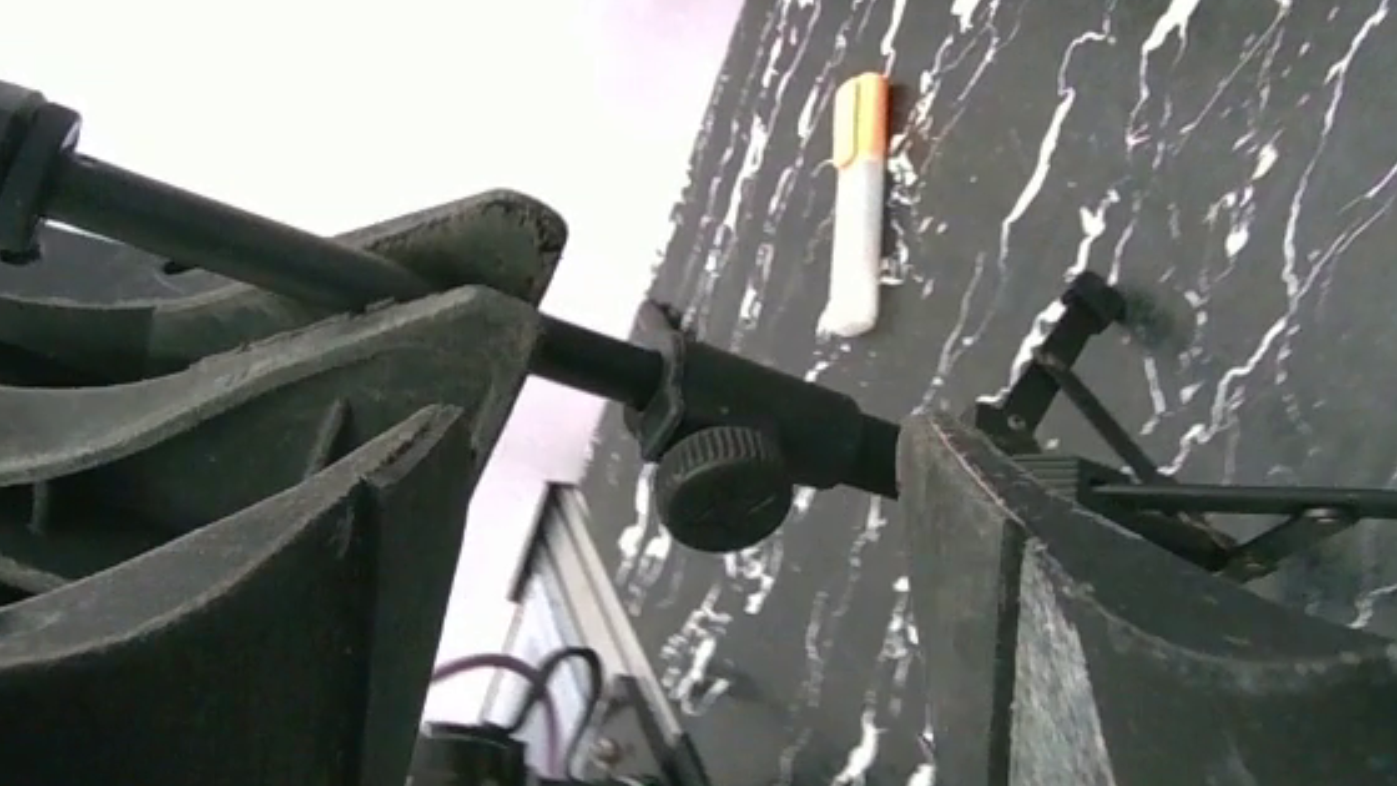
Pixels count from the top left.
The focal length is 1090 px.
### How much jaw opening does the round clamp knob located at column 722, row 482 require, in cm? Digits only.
2.2

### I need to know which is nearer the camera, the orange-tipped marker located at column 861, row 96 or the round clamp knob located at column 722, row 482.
round clamp knob

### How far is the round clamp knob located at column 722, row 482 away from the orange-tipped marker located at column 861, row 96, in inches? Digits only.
13.0

